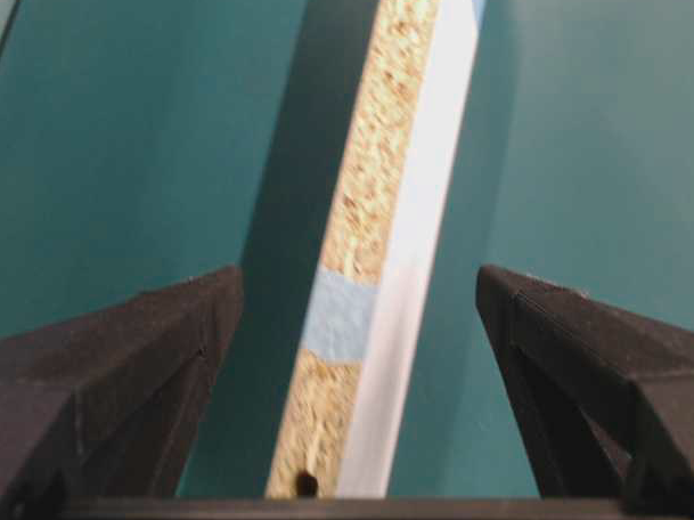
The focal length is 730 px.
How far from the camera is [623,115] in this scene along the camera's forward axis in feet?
0.732

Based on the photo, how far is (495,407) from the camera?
0.702 ft

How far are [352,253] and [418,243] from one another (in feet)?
0.112

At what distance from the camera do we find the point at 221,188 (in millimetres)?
235

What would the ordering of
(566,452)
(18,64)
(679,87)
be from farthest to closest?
1. (18,64)
2. (679,87)
3. (566,452)

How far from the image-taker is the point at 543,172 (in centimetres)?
22.5

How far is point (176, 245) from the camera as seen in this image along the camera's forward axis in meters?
0.234

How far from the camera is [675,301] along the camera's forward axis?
0.209 m

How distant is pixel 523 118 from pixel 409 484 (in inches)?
4.64

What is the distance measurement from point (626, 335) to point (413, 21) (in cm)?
11.9

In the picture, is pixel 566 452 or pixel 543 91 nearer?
pixel 566 452

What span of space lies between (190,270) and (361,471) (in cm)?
8.8

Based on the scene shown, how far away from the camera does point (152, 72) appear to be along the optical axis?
0.251 meters

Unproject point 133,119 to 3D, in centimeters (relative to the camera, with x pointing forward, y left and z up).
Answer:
(24.8, 7.4, 4.9)

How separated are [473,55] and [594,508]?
194 mm

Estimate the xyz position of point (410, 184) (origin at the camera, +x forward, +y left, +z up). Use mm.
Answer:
(186, -16, 19)

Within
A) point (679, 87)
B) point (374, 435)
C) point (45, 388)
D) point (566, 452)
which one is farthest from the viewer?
point (679, 87)

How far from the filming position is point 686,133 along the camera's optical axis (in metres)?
0.218

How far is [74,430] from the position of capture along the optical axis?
0.072 meters

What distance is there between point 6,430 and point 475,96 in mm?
195

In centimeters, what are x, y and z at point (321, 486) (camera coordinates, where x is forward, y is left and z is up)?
(16.4, 0.6, -5.1)

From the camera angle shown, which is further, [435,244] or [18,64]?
[18,64]

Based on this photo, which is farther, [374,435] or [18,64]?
[18,64]
